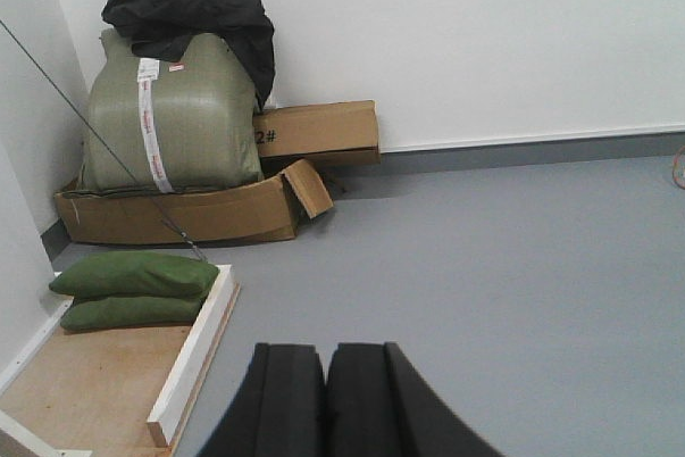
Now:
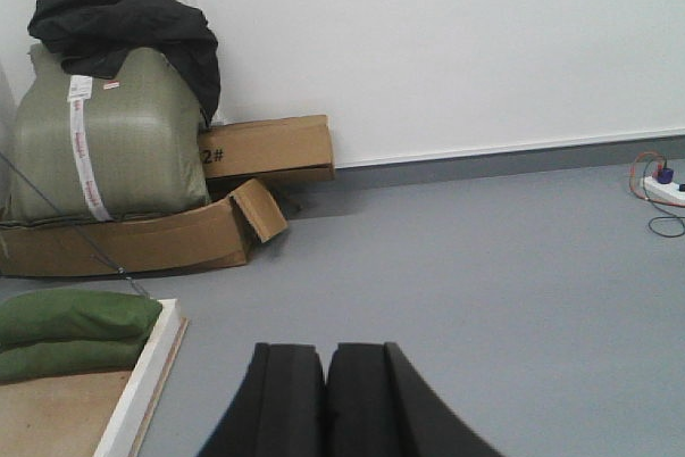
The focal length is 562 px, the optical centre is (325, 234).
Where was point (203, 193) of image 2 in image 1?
[257, 170]
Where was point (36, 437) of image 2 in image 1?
[108, 377]
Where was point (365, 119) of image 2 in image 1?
[411, 106]
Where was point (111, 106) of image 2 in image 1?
[176, 87]
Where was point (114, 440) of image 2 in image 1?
[178, 380]
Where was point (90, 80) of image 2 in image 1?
[157, 62]
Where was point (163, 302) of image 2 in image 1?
[219, 267]
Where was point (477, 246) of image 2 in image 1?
[516, 228]
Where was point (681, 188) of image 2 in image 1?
out of view
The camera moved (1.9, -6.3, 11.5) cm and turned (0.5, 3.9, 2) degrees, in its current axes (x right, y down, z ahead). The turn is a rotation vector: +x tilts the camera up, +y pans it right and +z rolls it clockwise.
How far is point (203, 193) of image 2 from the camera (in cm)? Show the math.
Same point in image 1: (257, 170)
Lens distortion: small
With the camera's turn undone = (257, 170) rotated by (-0.5, -3.9, -2) degrees = (216, 177)
Parallax in y = 177 − 193 = -16 px
Pixels from centre = 177 − 234 = -57 px
Depth = (focal length × move down − pixels from centre × move ahead) ÷ parallax = (562 × (-6.3) − (-57) × 11.5) ÷ (-16) = (-3540.6 − (-655.5)) ÷ (-16) = -2885.1 ÷ (-16) = 180.3 cm
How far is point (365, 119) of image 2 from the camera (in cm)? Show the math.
Same point in image 1: (411, 106)
Lens distortion: small
With the camera's turn undone = (411, 106) rotated by (-0.5, -3.9, -2) degrees = (368, 110)
Parallax in y = 110 − 119 = -9 px, too small to triangulate
Estimated depth ≈ 225.1 cm
